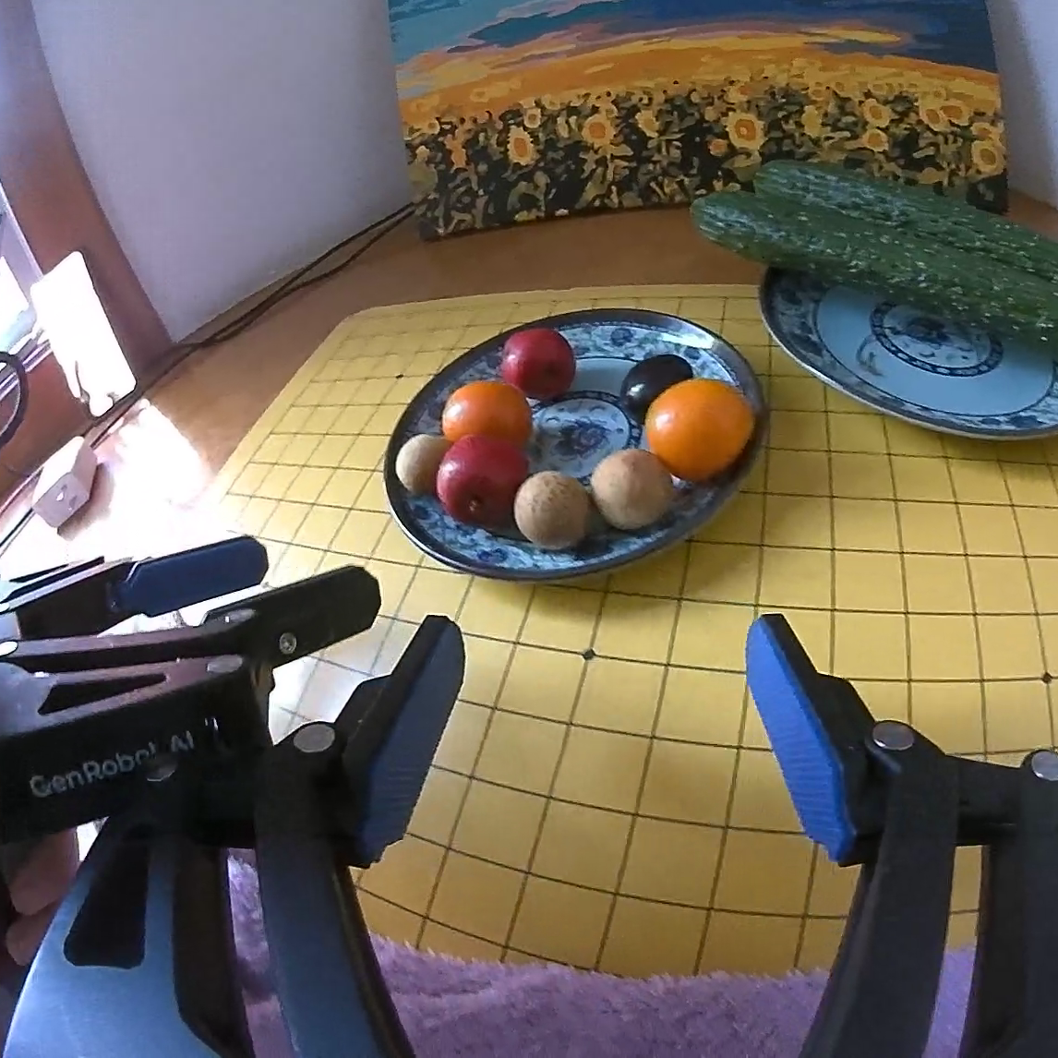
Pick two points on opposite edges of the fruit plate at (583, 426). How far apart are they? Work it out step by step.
Actual span ≈ 14.5 cm
Edge pixels: (387, 495), (762, 393)
Apparent span = sqrt((762 - 387)^2 + (495 - 393)^2) = 389 px
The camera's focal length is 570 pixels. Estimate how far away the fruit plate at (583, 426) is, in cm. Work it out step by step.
Distance from the camera = focal length * actual span / apparent span = 570 * 14.5 / 389 = 21.2 cm
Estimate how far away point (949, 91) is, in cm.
30.0
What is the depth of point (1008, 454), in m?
0.183
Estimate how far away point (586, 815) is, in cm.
13.0
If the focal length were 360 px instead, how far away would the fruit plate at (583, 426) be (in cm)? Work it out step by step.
Distance from the camera = focal length * actual span / apparent span = 360 * 14.5 / 389 = 13.4 cm
